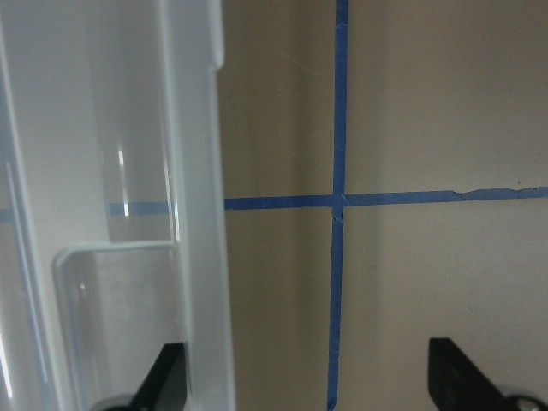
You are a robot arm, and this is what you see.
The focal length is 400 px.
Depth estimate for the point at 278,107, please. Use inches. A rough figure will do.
Along the camera's viewing axis, the point at 278,107 is 12 inches out.
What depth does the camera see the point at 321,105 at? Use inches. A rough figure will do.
Seen from the camera, the point at 321,105 lies at a depth of 12 inches.
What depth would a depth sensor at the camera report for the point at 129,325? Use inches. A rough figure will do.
The distance from the camera to the point at 129,325 is 13 inches.
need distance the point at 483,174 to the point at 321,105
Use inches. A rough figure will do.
The estimated distance from the point at 321,105 to the point at 483,174 is 6 inches.
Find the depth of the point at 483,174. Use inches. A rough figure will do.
In camera coordinates, the point at 483,174 has a depth of 13 inches.
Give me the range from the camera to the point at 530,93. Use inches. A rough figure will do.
The point at 530,93 is at a depth of 13 inches.
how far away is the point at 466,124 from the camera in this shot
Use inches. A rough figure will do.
In camera coordinates, the point at 466,124 has a depth of 13 inches.
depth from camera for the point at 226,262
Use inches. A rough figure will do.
Looking through the camera, the point at 226,262 is about 13 inches away.
